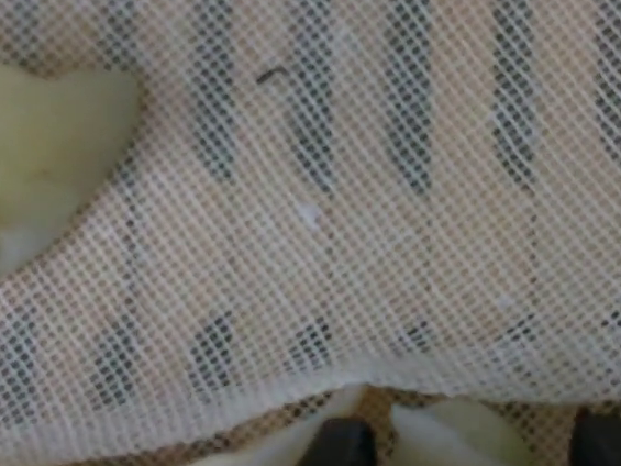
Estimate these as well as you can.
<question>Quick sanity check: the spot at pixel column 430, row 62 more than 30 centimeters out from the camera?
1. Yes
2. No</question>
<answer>2.</answer>
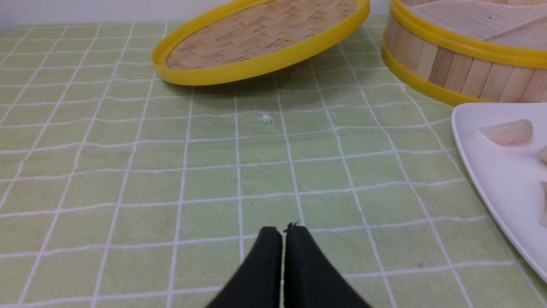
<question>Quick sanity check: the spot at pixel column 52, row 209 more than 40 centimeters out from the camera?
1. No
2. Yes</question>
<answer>1.</answer>
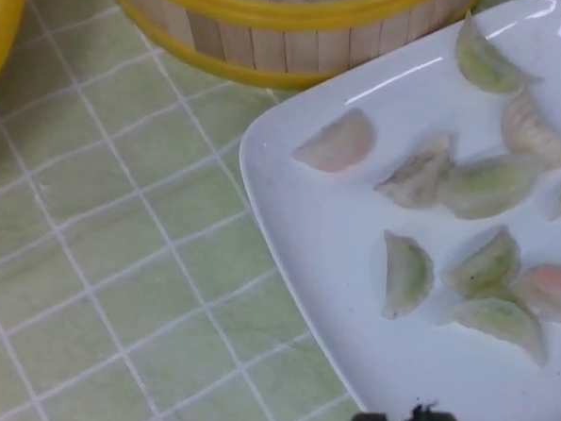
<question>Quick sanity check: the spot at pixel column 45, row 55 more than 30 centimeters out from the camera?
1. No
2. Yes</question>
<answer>2.</answer>
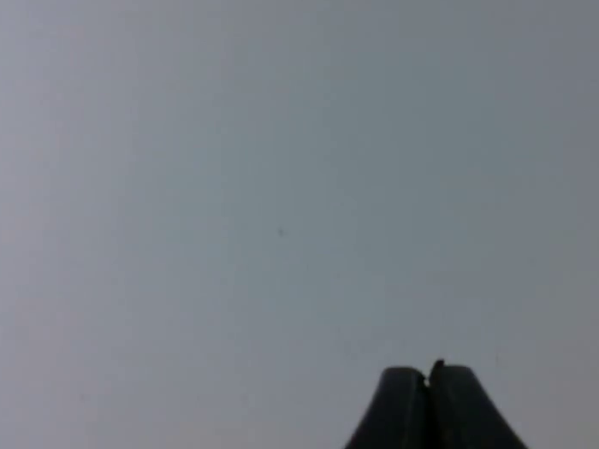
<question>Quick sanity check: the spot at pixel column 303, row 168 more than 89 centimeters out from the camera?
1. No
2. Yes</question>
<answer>1.</answer>
